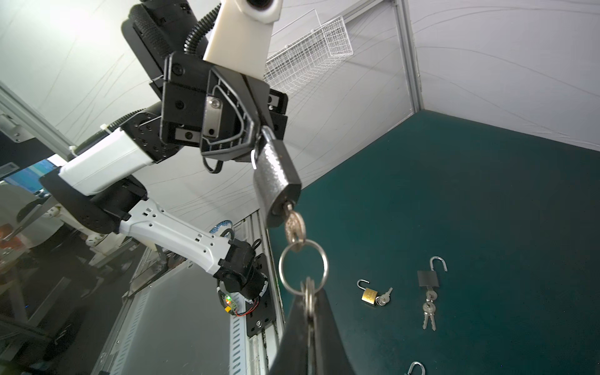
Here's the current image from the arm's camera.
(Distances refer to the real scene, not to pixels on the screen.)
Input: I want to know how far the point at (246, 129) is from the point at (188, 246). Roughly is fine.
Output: 404 mm
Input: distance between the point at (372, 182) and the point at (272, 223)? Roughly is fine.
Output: 588 mm
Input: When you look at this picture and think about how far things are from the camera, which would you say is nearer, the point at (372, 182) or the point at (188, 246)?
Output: the point at (188, 246)
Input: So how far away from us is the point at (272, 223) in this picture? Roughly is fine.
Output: 100 mm
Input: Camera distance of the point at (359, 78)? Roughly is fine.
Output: 732 mm
